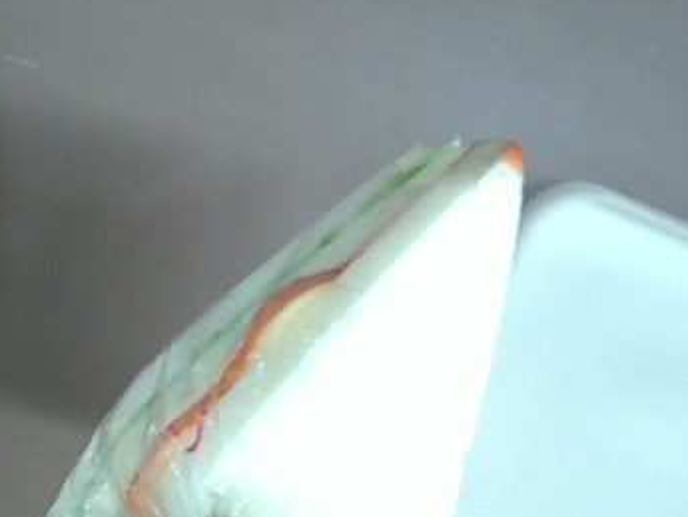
> Do you think the sandwich at (338,396) or the spot at pixel (603,324) is closer to the camera?
The sandwich at (338,396)
> What's the z-distance of the spot at pixel (118,32) from the camera?
353 millimetres
> How far does the camera sit from the spot at pixel (679,160)?
410 millimetres
> How far does the camera sit from the spot at pixel (613,462)?
439 millimetres
> Which one is more distant from the lens: the spot at pixel (338,458) or the spot at pixel (545,148)?
The spot at pixel (545,148)
